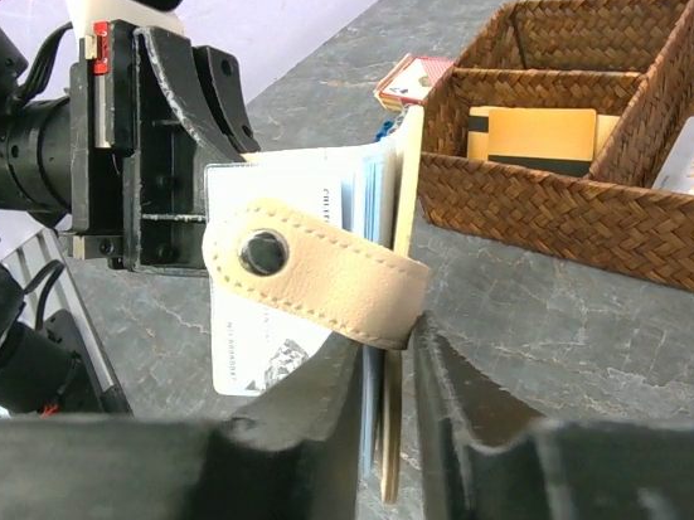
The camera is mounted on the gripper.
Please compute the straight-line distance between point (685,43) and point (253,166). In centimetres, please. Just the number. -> 31.7
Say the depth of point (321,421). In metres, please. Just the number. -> 0.077
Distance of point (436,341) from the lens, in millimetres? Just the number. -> 116
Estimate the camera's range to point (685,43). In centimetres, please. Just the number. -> 34.8
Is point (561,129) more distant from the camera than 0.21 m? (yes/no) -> yes
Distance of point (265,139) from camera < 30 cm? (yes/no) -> no
